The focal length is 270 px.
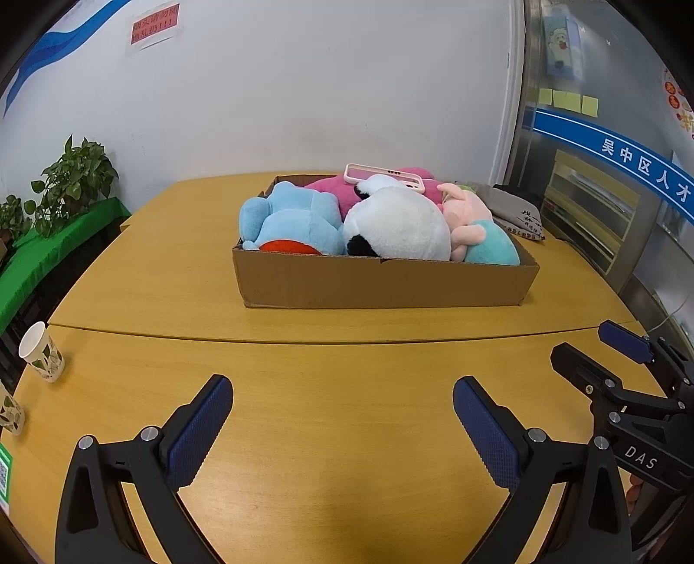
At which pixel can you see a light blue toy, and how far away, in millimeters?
(291,221), 309 millimeters

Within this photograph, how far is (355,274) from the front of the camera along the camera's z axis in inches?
12.08

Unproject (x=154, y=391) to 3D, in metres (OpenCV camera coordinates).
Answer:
(-0.211, 0.103, 0.228)

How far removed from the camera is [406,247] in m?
0.301

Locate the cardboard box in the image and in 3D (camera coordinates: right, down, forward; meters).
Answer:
[382, 282], at (0.046, -0.019, 0.319)

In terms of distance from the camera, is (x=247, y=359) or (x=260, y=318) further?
(x=260, y=318)

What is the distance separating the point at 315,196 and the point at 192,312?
9.36 inches

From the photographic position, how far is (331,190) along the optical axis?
0.443m

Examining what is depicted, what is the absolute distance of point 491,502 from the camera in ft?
0.538

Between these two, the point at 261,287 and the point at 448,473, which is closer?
the point at 448,473

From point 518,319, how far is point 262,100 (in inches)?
37.55

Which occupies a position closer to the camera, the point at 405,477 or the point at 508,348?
the point at 405,477

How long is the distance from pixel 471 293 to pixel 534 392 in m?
0.164

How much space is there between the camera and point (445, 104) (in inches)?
28.49

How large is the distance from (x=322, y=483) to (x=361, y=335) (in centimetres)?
17.5

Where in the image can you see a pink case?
[415, 184]

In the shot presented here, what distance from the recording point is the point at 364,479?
192mm

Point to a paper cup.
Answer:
(41, 352)

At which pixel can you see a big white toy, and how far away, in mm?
(399, 226), 297 mm

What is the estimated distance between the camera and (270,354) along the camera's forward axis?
0.286 m

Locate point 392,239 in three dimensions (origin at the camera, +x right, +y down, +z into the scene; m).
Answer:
(0.055, -0.068, 0.298)

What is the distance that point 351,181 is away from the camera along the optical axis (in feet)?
1.394
